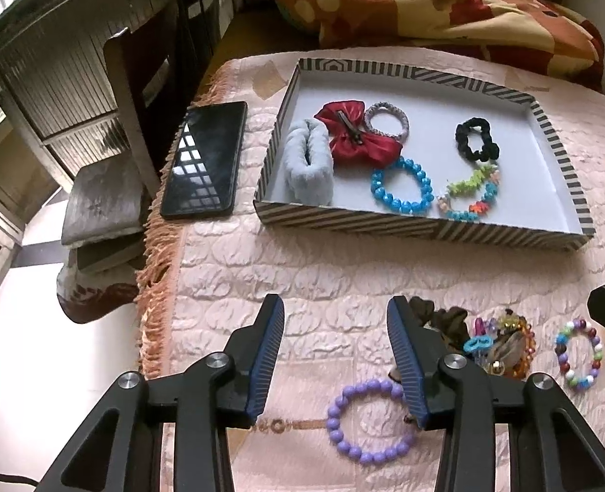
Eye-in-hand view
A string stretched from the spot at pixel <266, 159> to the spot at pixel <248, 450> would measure 22.8 cm.
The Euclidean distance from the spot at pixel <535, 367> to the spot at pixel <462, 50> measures 44.5 cm.
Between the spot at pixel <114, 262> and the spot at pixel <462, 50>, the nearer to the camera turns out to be the spot at pixel <462, 50>.
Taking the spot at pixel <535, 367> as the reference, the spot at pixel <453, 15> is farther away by 13.0 cm.
